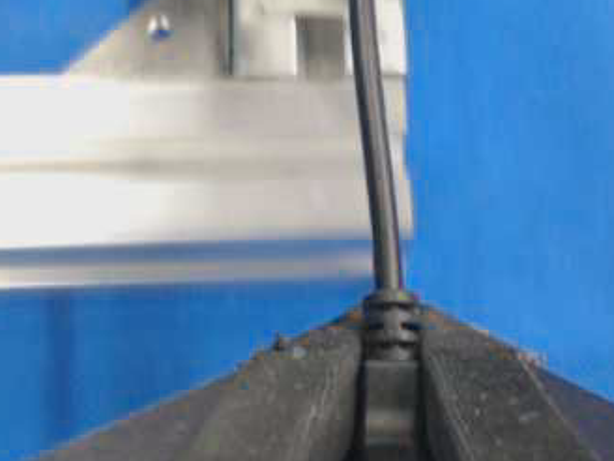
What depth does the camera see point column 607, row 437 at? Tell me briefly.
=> Roughly 90 millimeters.
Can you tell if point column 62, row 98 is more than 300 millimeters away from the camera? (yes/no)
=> No
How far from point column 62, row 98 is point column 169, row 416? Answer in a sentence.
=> I get 112 millimeters.
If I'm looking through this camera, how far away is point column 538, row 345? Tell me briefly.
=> 216 millimeters or so.
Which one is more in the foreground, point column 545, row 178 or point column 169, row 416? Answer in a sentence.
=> Point column 169, row 416 sits closer.
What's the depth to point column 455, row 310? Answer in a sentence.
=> It's roughly 218 millimeters from the lens.
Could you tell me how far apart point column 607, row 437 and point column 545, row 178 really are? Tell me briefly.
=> roughly 143 millimeters
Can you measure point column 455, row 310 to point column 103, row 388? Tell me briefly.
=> ~65 millimeters
